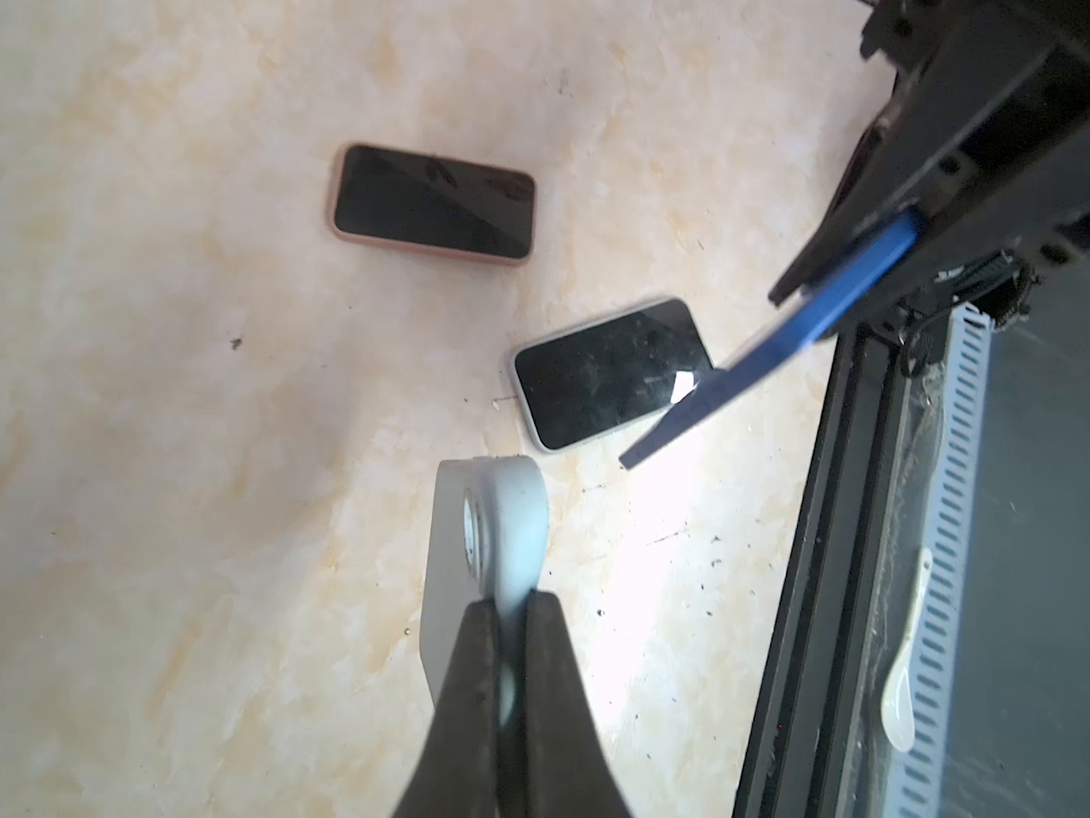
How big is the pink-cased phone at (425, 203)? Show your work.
Real span ~ 15.2 cm
Edge pixels: (331, 187), (534, 222)
Apparent span = sqrt((534 - 331)**2 + (222 - 187)**2) = 206 px
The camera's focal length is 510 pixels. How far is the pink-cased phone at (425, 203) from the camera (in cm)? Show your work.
Distance = focal length * real span / apparent span = 510 * 15.2 / 206 = 37.6 cm
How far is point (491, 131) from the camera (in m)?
0.42
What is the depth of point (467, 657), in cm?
7.5
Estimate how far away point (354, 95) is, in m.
0.41
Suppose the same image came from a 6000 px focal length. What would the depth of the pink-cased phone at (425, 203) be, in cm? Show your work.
Distance = focal length * real span / apparent span = 6000 * 15.2 / 206 = 442.7 cm
